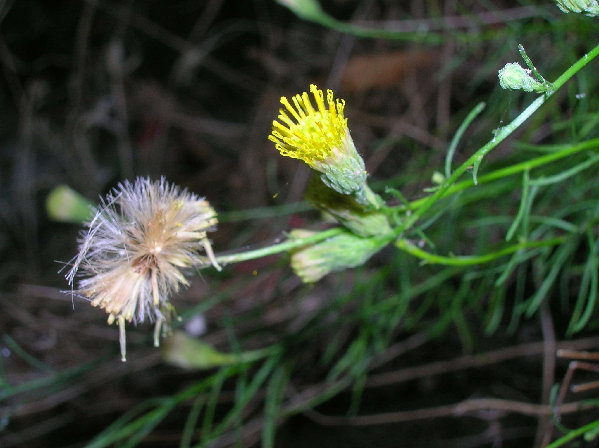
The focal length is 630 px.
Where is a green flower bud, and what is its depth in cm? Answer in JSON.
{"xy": [332, 254], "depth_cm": 7.4}
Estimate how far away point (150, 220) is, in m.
0.071
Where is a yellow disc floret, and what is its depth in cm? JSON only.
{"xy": [309, 126], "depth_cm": 6.4}
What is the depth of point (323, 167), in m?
0.066
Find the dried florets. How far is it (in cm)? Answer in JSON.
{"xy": [142, 251], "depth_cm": 7.1}
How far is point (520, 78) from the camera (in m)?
0.059
